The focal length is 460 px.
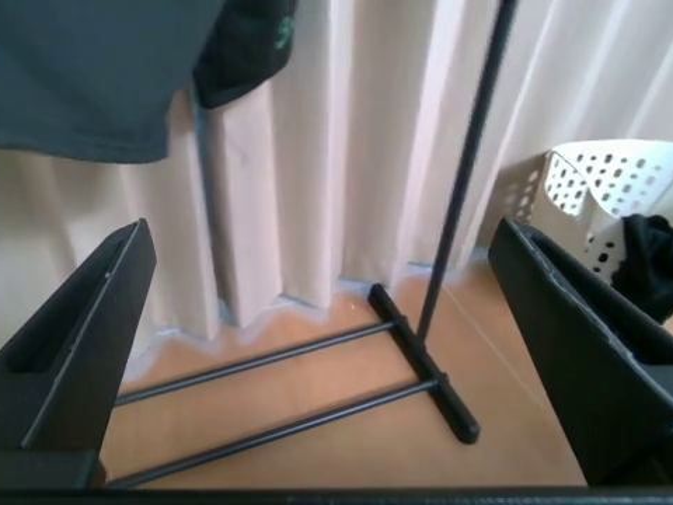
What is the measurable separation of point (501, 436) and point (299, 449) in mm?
383

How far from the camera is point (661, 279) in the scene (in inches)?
32.13

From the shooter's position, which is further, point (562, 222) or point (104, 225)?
point (562, 222)

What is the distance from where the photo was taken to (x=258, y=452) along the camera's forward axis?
2.718 feet

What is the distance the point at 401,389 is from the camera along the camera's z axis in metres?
0.942

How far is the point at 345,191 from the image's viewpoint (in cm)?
100.4

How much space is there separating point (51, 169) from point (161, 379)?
0.498 meters

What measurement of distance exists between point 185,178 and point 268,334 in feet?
1.496

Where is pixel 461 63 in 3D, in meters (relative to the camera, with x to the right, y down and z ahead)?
(0.238, -0.363, 0.906)

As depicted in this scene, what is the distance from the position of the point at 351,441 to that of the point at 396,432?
0.089 meters

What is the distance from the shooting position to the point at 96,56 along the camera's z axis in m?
0.286

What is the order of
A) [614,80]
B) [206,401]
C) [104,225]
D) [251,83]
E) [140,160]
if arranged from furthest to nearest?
1. [614,80]
2. [206,401]
3. [104,225]
4. [251,83]
5. [140,160]

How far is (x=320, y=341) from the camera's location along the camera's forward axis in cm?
101.8

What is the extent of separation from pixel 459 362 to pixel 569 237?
0.342m

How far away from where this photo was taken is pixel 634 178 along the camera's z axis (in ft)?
3.900

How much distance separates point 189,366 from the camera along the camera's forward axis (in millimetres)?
966

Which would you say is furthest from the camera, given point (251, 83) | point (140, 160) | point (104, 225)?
point (104, 225)

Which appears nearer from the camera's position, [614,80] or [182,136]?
[182,136]

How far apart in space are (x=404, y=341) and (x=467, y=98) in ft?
1.724

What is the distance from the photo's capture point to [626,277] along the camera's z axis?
0.878m

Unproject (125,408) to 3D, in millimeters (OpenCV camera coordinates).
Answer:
(-422, 313, 873)

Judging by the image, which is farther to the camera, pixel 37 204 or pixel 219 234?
pixel 219 234

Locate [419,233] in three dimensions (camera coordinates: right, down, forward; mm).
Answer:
(203, -47, 1169)
